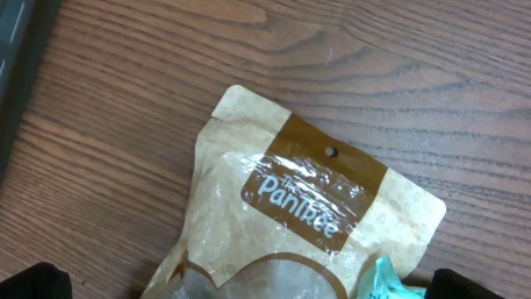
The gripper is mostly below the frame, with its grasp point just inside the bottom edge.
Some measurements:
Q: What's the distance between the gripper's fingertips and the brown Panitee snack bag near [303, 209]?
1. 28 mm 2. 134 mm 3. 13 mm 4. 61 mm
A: 2. 134 mm
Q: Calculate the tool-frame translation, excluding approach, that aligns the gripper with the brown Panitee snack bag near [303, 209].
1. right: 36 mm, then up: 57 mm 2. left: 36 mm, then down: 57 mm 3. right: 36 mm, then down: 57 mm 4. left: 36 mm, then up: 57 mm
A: 3. right: 36 mm, then down: 57 mm
